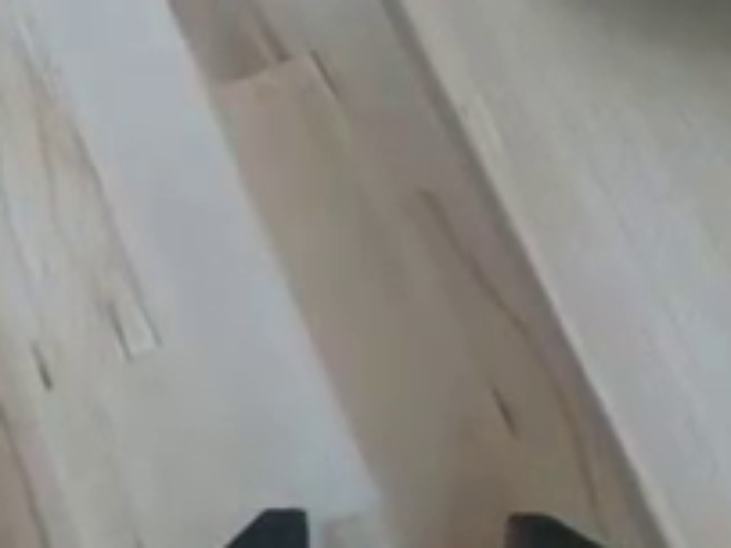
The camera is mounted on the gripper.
the spot at pixel 383,153 z distance from camera - 15.2 inches
proximity winner the spot at pixel 109,30 vs the spot at pixel 711,420 - The spot at pixel 711,420
the spot at pixel 318,182 z-depth - 15.0 inches
the spot at pixel 307,441 camera distance - 13.7 inches
closer to viewer the spot at pixel 660,412 vs the spot at pixel 394,474 - The spot at pixel 660,412
